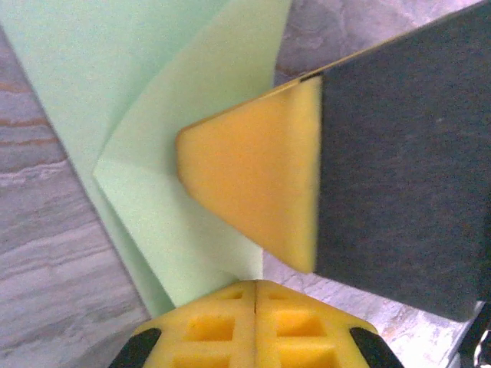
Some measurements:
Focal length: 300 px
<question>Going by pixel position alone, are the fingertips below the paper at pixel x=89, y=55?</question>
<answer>Yes.</answer>
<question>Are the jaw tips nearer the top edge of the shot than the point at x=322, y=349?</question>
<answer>Yes.</answer>
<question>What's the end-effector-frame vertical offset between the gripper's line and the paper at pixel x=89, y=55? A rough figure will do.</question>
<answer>Measured in the wrist cam image, the paper's vertical distance from the end effector's aim line is 69 mm up.</answer>
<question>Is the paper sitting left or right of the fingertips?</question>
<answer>The side of the gripper that the paper is on is the left.</answer>
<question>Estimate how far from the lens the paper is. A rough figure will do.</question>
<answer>The estimated depth of the paper from the camera is 66 mm.</answer>
